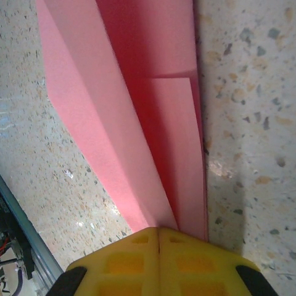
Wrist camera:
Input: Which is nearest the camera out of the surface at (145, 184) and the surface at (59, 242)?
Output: The surface at (145, 184).
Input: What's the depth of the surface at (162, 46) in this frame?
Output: 6.7 centimeters.
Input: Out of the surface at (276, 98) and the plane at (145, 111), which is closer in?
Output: The surface at (276, 98).
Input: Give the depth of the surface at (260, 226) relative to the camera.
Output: 6.1 centimeters.
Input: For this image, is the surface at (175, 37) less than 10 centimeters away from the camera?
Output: Yes.
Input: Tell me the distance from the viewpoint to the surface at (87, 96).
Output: 10.5 centimeters.
